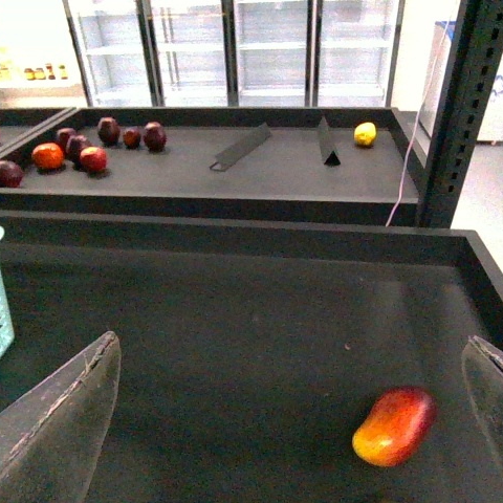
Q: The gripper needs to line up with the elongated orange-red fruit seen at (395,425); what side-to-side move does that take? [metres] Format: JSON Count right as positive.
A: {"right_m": 0.145}
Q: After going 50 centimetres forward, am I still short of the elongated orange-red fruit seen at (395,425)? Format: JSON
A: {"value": false}
